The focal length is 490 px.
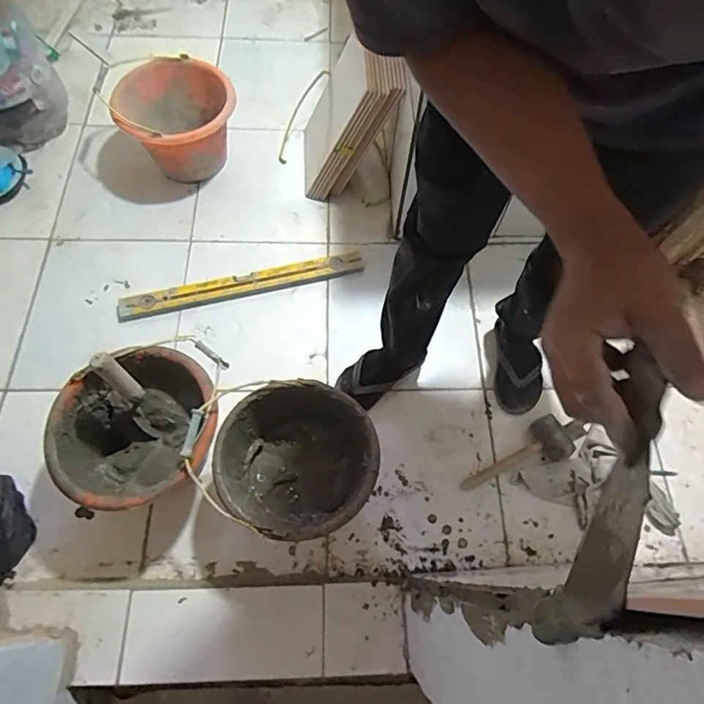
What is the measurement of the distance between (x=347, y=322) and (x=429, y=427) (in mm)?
314

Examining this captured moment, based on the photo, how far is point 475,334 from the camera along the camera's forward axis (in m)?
1.18

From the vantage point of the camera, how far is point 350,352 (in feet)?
3.71

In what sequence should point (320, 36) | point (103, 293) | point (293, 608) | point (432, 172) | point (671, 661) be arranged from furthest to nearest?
point (320, 36)
point (103, 293)
point (293, 608)
point (432, 172)
point (671, 661)

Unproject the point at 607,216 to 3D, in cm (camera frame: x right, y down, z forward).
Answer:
(15.7, -8.4, 30.0)

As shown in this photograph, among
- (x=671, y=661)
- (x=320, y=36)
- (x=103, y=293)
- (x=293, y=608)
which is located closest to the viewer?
(x=671, y=661)

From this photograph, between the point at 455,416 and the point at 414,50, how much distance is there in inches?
32.42

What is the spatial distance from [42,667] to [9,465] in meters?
0.41

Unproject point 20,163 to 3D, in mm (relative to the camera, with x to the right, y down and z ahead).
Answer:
(-909, -518, 1334)

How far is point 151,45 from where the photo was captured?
1.60m

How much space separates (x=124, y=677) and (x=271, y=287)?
0.83 m

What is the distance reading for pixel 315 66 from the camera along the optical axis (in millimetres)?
1644

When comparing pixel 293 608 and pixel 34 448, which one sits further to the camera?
pixel 34 448

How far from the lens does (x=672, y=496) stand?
1.02 m

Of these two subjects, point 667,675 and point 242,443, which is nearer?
point 667,675

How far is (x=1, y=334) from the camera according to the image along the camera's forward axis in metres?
1.26

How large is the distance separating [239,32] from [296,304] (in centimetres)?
106.2

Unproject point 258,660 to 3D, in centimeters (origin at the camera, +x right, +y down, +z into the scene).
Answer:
(-16.5, 54.6, 86.0)

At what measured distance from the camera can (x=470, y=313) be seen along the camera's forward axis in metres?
1.19

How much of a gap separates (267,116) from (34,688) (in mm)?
1574

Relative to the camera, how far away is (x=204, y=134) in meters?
1.19

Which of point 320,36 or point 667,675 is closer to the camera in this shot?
point 667,675

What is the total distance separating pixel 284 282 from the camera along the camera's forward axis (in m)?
1.20
